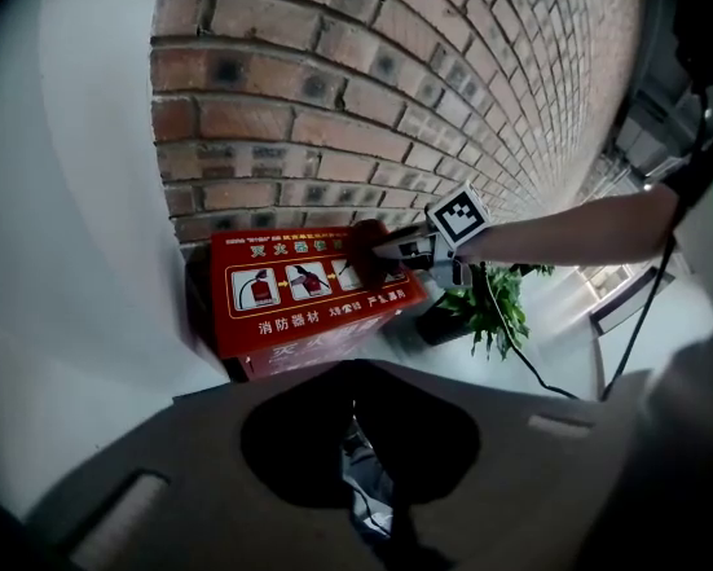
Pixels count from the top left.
Query: Pick the nearer of pixel (470, 237) and pixel (339, 268). Answer in JSON.
Result: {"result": "pixel (470, 237)"}
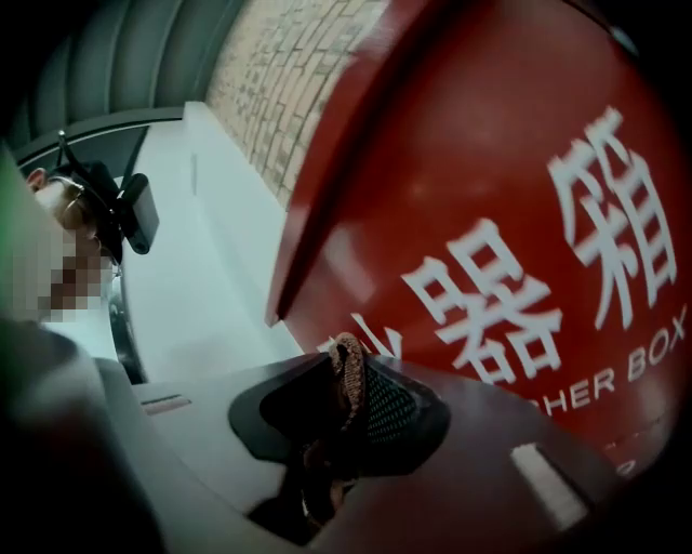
Query: Pick the nearer of pixel (345, 256) and pixel (256, 278). Answer in JSON.
Result: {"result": "pixel (345, 256)"}
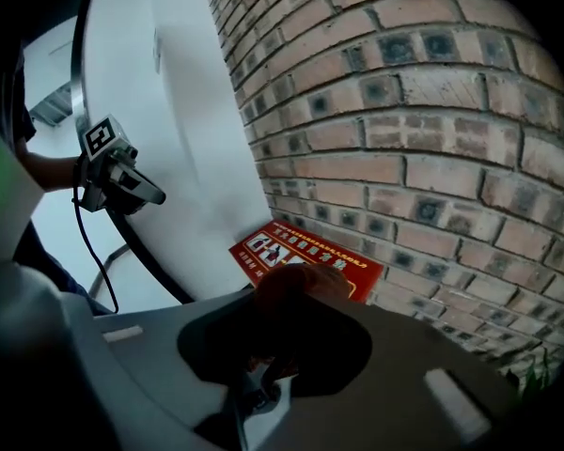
Query: Pick the nearer of pixel (326, 161) and pixel (227, 168). Answer in JSON.
Result: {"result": "pixel (326, 161)"}
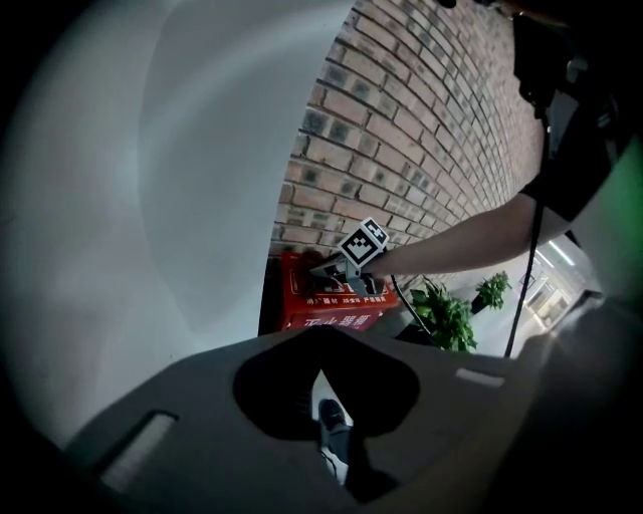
Query: Pick the nearer of pixel (435, 205) and the brick wall @ (402, 151). Answer in JSON.
Result: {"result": "brick wall @ (402, 151)"}
